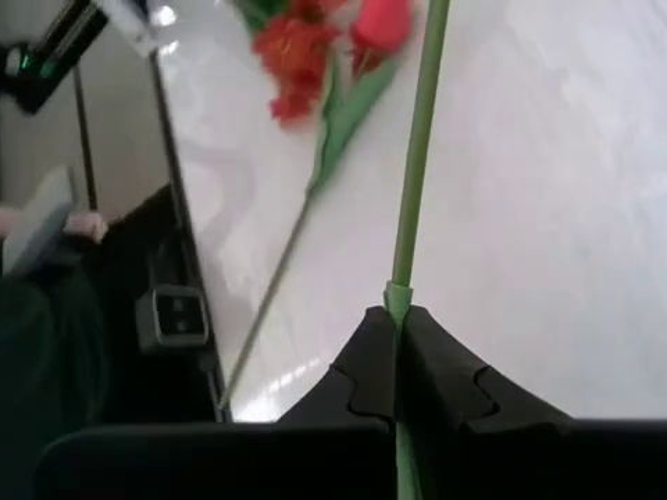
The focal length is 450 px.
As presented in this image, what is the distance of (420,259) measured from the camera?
0.901 ft

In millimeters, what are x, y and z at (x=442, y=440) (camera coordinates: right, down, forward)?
(17, 29, 67)

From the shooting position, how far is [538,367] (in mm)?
224

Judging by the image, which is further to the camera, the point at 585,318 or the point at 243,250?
the point at 243,250

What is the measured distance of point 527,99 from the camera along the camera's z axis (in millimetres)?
247

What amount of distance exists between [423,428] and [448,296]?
0.620 feet

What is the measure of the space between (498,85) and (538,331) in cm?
14.3

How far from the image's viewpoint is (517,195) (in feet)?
0.800

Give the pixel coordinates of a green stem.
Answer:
[410,209]

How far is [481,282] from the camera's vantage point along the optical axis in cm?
24.9

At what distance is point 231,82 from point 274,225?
14.8 cm

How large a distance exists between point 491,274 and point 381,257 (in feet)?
0.238

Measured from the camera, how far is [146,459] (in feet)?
0.116

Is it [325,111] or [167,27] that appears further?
[167,27]

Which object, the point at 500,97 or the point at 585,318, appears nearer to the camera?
the point at 585,318

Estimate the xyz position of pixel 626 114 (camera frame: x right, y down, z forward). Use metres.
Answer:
(0.146, -0.068, 0.217)

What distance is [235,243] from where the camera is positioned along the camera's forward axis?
0.375 meters

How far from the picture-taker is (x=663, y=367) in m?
0.193
